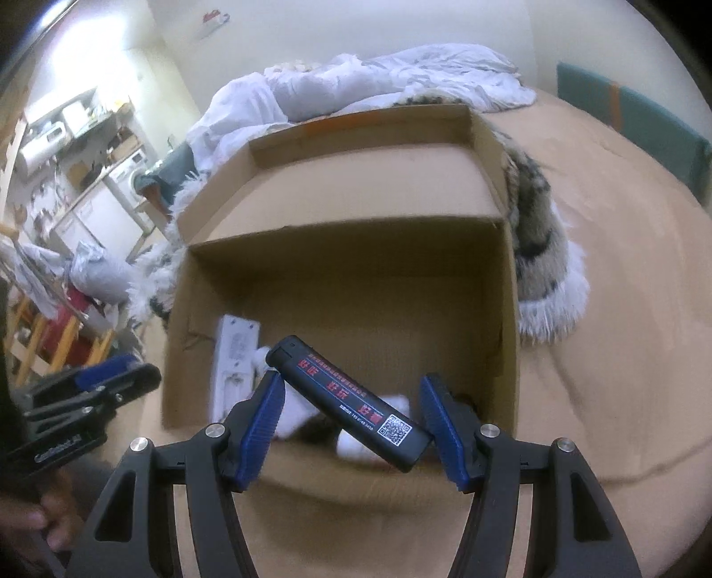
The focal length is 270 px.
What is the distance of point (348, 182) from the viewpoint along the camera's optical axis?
0.224m

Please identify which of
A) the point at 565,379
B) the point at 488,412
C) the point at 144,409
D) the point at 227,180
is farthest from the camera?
the point at 144,409

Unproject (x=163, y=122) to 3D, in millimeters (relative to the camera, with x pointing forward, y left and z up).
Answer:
(2010, 2170, 2118)

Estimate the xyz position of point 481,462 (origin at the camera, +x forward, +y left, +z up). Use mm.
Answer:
(65, -37, -45)

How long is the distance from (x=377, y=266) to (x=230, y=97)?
61.9cm

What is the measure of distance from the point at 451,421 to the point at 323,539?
0.207m

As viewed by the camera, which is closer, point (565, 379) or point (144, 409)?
point (565, 379)

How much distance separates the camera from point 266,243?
0.711 feet

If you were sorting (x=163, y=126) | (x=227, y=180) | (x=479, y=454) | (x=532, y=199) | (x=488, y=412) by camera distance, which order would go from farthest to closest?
(x=163, y=126) > (x=227, y=180) > (x=532, y=199) > (x=488, y=412) > (x=479, y=454)

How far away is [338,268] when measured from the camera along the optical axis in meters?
0.261

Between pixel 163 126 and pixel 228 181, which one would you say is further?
pixel 163 126

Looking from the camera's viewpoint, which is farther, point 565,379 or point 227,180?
point 227,180

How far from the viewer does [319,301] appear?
0.287 metres

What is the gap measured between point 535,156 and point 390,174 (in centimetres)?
49.2

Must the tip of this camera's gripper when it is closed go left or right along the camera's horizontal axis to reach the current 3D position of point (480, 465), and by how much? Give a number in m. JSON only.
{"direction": "right", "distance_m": 0.035}

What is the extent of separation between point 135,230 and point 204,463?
3005mm

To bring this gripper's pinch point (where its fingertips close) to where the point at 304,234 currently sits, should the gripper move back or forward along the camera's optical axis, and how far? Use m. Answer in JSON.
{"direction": "forward", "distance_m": 0.069}

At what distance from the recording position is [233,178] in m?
0.290

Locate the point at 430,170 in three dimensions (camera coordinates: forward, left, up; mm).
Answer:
(211, -67, 120)

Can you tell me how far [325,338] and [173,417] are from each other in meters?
0.176

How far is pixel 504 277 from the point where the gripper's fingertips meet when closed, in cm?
11.5

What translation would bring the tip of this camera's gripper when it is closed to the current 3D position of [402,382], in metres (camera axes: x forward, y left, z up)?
(0.112, -0.043, -0.032)

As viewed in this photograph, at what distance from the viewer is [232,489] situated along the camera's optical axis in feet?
0.199

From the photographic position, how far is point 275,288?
0.308m

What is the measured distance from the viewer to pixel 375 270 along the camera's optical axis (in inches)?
10.18

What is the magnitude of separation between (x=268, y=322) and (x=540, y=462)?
286mm

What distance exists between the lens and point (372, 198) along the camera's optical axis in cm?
19.4
